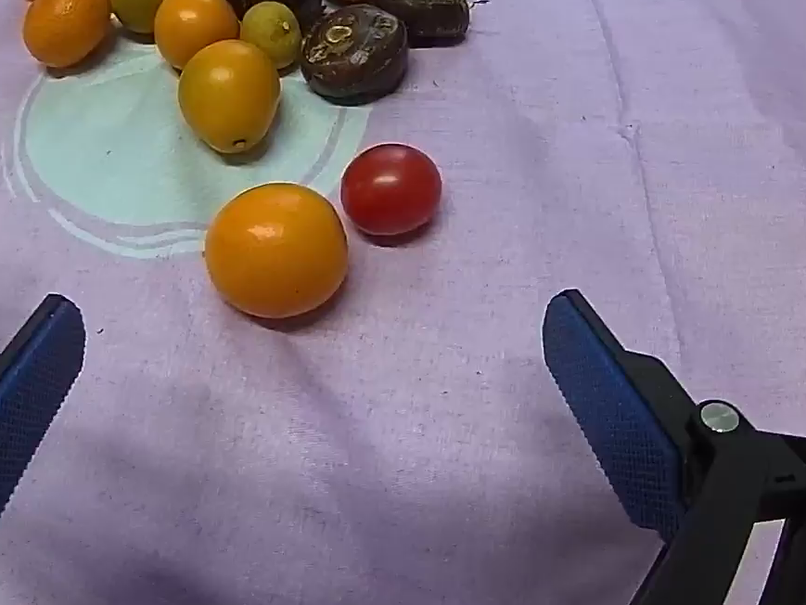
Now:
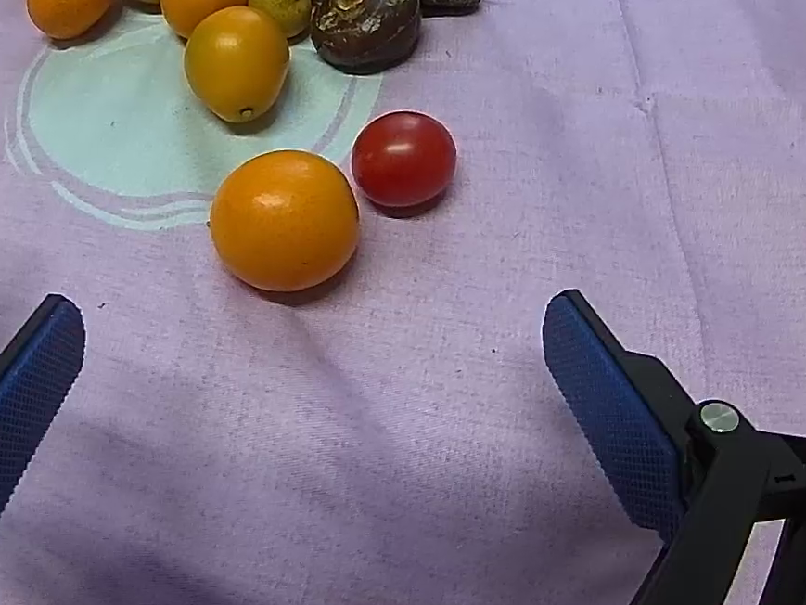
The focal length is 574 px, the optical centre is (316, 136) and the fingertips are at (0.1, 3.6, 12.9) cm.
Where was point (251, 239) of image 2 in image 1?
[244, 267]
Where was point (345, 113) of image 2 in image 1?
[334, 144]
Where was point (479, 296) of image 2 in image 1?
[464, 320]
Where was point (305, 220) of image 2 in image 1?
[296, 249]
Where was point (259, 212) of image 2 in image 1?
[252, 242]
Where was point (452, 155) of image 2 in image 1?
[437, 185]
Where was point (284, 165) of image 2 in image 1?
[275, 197]
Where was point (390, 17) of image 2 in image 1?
[378, 49]
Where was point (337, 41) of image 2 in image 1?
[326, 73]
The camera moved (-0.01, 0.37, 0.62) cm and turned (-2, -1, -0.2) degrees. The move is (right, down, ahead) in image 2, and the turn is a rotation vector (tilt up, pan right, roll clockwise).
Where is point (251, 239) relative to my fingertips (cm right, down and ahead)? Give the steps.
Same point in image 1: (244, 267)
Lens distortion: small
With the camera's turn undone = (244, 267) rotated by (2, 1, 0.2) degrees = (254, 246)
Parallax in y = 246 - 239 = 7 px, too small to triangulate
Depth ~ 14.2 cm
Right of the camera = (x - centre x) * depth / focal length = (251 - 316) * 14.2 / 574 = -1.6 cm
Down from the camera = (y - centre y) * depth / focal length = (239 - 136) * 14.2 / 574 = 2.5 cm
Offset = (right, down, depth) - fingertips = (-1.6, 2.5, 14.2) - (0.1, 3.6, 12.9) = (-1.7, -1.1, 1.3) cm
Is that point where the fingertips would close? no
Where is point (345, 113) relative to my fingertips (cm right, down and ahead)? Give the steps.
Same point in image 1: (334, 144)
Lens distortion: too large to triangulate
Depth ~ 20.3 cm
Right of the camera = (x - centre x) * depth / focal length = (345 - 316) * 20.3 / 574 = 1.0 cm
Down from the camera = (y - centre y) * depth / focal length = (113 - 136) * 20.3 / 574 = -0.8 cm
Offset = (right, down, depth) - fingertips = (1.0, -0.8, 20.3) - (0.1, 3.6, 12.9) = (0.9, -4.4, 7.4) cm
Is that point where the fingertips would close? no
